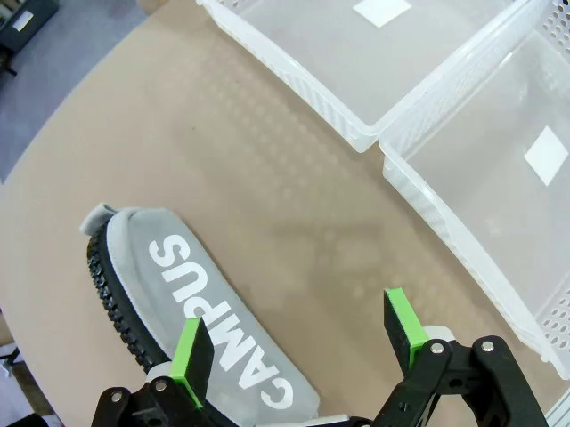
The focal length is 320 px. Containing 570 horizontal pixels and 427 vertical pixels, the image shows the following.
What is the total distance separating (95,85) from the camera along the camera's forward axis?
0.964ft

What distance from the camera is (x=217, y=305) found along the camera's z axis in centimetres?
22.2

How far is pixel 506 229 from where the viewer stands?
22.1 cm

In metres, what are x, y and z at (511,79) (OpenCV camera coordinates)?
(0.211, -0.131, 0.232)

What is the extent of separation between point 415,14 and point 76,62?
1.925 meters

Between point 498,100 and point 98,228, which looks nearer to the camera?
point 98,228

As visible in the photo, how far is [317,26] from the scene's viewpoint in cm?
26.3

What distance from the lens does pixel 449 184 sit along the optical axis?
0.232 metres

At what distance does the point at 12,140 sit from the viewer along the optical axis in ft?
4.791

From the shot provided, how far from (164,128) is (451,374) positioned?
11.13 inches

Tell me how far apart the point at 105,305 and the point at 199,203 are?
0.120 metres

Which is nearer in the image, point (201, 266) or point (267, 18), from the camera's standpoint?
point (201, 266)

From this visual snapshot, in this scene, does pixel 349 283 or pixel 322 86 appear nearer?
pixel 322 86

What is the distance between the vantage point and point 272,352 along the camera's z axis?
0.228m

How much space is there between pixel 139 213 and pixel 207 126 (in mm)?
103

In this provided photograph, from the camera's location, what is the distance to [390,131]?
17.4 centimetres

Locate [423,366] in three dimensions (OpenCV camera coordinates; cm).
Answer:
(4.1, 4.4, 8.4)
